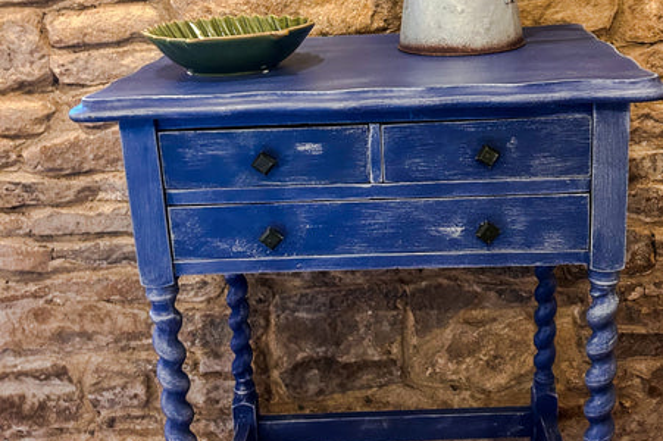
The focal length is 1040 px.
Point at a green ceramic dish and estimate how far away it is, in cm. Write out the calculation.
Location: (230, 43)
Edges: (149, 40), (309, 33)
Size in pixels = √((309 − 149)² + (40 − 33)²) = 160 px
Actual size ≈ 16.9 cm
Depth = focal length × actual size / size in pixels = 1040 × 16.9 / 160 = 109.8 cm
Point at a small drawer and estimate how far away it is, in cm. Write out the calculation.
Location: (381, 230)
Edges: (172, 235), (587, 221)
Size in pixels = √((587 − 172)² + (235 − 221)²) = 415 px
Actual size ≈ 42.9 cm
Depth = focal length × actual size / size in pixels = 1040 × 42.9 / 415 = 107.5 cm
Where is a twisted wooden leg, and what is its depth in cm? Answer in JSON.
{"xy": [600, 409], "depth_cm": 110.4}
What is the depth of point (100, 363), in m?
1.483
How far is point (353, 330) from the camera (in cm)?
145.8
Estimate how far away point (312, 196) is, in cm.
107.0
